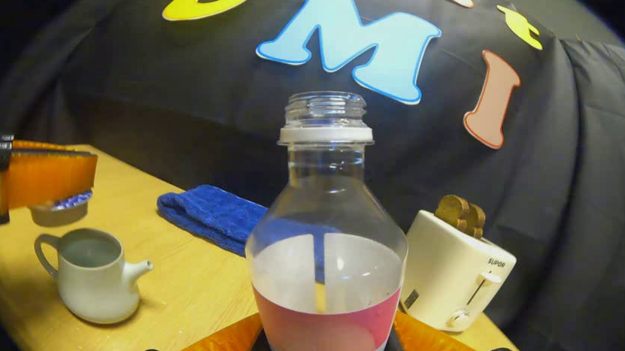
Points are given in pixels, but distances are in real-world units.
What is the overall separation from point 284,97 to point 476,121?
0.427m

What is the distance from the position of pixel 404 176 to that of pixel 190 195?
40.6cm

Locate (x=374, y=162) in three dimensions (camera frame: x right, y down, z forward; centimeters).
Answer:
(11.9, -3.0, 45.1)

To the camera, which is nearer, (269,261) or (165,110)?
(269,261)

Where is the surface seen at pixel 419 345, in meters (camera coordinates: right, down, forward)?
(0.049, 0.086, 0.075)

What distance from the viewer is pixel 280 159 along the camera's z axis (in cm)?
45.2

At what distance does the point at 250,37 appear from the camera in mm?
429

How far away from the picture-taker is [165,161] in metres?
0.468

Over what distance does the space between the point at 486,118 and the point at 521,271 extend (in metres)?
0.504

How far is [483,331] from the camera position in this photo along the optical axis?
0.248m

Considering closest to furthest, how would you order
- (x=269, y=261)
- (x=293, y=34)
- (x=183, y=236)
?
(x=269, y=261) < (x=183, y=236) < (x=293, y=34)

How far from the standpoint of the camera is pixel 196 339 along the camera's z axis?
0.140 m

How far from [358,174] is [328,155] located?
0.57 inches

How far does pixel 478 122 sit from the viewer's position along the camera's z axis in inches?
17.76

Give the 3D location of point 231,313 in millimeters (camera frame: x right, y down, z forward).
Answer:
(-85, 152, 193)

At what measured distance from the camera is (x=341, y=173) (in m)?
0.084

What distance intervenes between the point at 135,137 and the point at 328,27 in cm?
52.6

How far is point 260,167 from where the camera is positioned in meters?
0.456

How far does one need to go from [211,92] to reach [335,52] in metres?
0.265

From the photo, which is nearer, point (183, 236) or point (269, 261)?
point (269, 261)

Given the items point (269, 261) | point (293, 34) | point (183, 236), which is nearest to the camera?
point (269, 261)

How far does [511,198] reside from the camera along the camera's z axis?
1.495ft

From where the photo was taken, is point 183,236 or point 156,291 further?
point 183,236
